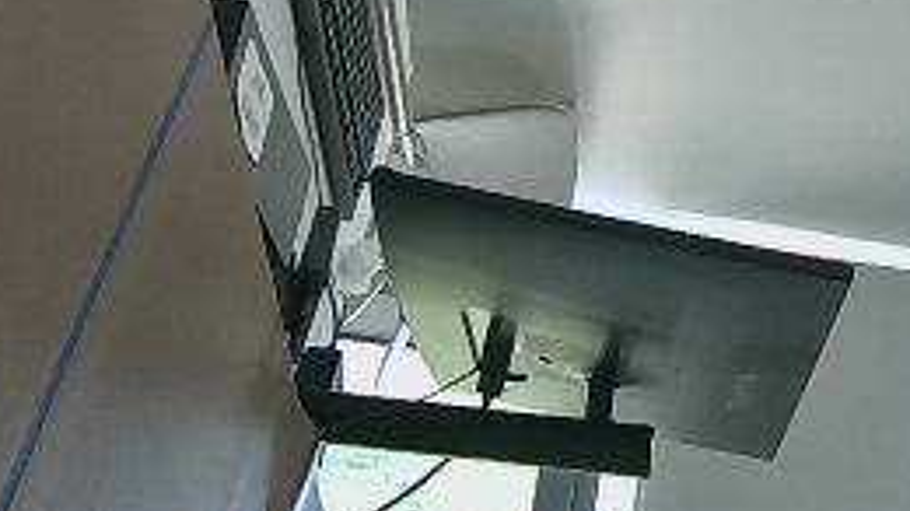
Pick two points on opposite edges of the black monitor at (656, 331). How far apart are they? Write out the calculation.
Physical size ~ 30.7 cm
Endpoints: (394, 277), (812, 364)
Apparent size = sqrt((812 - 394)**2 + (364 - 277)**2) = 427 px
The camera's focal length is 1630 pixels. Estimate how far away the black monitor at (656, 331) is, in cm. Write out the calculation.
Depth = focal length * physical size / apparent size = 1630 * 30.7 / 427 = 117.2 cm
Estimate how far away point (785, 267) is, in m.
1.024
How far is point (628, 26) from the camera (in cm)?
253.8
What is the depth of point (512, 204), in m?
1.033
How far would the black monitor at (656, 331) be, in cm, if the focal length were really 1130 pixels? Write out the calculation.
Depth = focal length * physical size / apparent size = 1130 * 30.7 / 427 = 81.2 cm
